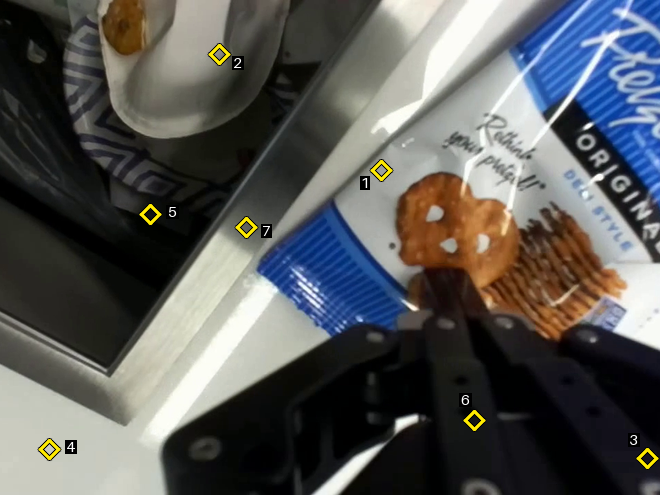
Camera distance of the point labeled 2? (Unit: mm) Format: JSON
{"estimate_mm": 284}
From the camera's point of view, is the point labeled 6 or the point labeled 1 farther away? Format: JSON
{"estimate": "point labeled 1"}
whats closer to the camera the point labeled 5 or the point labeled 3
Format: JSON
{"estimate": "point labeled 3"}
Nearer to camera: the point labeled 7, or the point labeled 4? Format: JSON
{"estimate": "point labeled 7"}
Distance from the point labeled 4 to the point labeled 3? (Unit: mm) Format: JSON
{"estimate_mm": 214}
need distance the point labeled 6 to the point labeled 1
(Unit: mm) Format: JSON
{"estimate_mm": 102}
